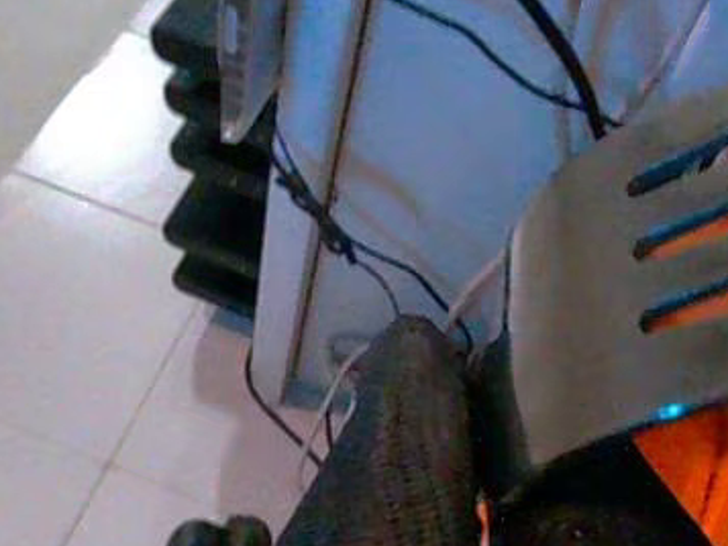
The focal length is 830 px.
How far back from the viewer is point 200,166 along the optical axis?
27.16 inches

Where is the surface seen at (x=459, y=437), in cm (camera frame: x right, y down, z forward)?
(0.8, 1.4, 6.9)

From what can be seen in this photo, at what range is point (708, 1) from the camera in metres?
0.38

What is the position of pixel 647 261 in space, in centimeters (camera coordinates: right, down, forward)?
(2.4, -0.1, 6.7)

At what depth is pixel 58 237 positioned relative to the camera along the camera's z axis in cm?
96.7

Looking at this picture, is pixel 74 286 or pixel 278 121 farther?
pixel 74 286

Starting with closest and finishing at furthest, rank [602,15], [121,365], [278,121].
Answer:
[602,15] < [278,121] < [121,365]

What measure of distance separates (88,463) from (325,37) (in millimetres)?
561

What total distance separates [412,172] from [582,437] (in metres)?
0.47

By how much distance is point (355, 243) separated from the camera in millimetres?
610

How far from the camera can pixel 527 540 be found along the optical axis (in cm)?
6.4

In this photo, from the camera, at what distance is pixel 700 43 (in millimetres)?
390

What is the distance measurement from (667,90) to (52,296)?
73.2 centimetres

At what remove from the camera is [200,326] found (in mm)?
909

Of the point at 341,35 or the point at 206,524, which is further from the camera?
the point at 341,35

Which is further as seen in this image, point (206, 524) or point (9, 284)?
point (9, 284)

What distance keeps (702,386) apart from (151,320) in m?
0.89

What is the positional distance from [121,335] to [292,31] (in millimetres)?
540

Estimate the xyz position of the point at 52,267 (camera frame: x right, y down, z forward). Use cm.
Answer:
(-35.4, -0.6, 94.6)

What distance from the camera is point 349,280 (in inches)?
26.27

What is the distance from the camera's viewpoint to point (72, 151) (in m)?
1.03

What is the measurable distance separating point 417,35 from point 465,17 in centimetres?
3.3

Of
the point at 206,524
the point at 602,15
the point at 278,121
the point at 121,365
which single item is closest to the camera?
the point at 206,524
